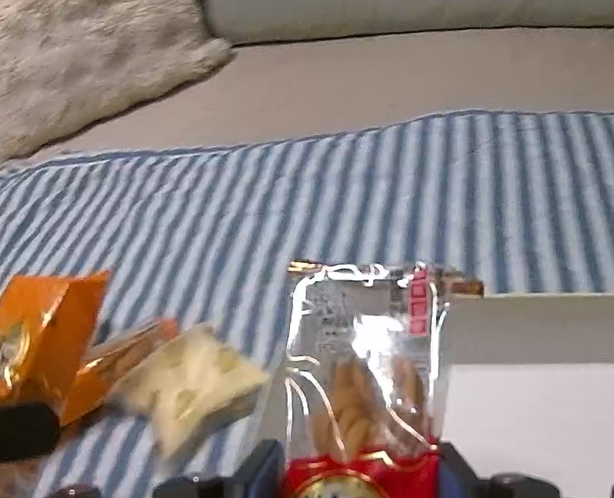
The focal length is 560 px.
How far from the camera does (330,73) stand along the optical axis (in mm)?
721

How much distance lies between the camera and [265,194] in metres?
0.500

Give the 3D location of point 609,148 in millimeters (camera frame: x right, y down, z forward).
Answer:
(262, -97, 442)

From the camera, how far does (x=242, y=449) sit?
313 millimetres

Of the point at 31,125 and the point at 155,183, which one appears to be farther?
the point at 31,125

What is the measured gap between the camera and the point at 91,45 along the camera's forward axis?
694 millimetres

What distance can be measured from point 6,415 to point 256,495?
0.087 meters

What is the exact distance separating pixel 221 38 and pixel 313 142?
42.7cm

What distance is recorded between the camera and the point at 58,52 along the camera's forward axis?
0.680 metres

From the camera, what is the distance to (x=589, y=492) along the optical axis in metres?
0.234

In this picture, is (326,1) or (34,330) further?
(326,1)

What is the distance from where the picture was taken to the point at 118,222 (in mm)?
531

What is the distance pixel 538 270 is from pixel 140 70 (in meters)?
0.611

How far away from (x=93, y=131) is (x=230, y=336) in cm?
49.8

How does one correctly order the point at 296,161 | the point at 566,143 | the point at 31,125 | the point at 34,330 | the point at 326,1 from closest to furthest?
the point at 34,330 → the point at 566,143 → the point at 296,161 → the point at 31,125 → the point at 326,1

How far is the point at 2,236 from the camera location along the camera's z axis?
1.788ft

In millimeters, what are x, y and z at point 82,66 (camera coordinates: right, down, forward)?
(-307, -255, 702)

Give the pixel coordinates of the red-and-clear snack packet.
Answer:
(360, 386)
